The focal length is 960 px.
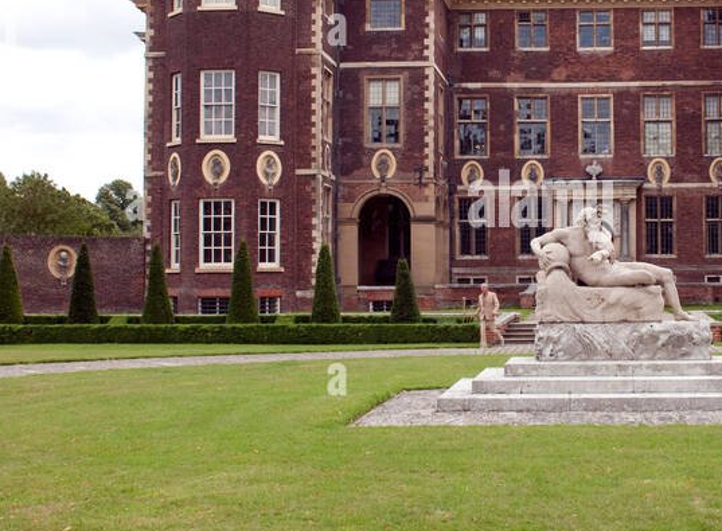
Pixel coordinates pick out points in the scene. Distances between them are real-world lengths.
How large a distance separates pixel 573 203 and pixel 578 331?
26.7 metres

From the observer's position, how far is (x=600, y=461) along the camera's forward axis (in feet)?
29.4

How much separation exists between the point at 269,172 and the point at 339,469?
28.8 m

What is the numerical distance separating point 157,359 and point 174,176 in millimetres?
15909

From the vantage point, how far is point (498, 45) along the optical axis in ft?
139

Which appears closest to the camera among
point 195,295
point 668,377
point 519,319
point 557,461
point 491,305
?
point 557,461

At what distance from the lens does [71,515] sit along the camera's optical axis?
7852 mm

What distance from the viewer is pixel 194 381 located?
682 inches

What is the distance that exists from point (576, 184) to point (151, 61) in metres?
17.9

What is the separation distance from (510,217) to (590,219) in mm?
25824

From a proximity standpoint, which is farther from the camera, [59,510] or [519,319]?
[519,319]

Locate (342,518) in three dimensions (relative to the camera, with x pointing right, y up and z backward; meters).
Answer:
(-0.12, -1.88, -7.31)

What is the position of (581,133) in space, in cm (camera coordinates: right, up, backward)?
(965, 579, -4129)

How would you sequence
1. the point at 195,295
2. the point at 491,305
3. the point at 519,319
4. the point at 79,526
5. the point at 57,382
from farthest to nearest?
the point at 195,295, the point at 519,319, the point at 491,305, the point at 57,382, the point at 79,526

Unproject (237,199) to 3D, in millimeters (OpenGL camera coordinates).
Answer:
(-4416, 2453, -37389)

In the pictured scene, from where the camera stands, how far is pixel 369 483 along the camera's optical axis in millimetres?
8468

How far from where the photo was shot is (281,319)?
2989 cm

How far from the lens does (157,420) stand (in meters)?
12.6

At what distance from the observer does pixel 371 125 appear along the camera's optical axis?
40.5 meters

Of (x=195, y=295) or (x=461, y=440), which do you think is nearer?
(x=461, y=440)

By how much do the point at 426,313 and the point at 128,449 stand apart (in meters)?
26.5

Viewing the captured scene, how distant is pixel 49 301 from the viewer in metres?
41.1

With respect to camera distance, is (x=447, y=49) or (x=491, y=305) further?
(x=447, y=49)
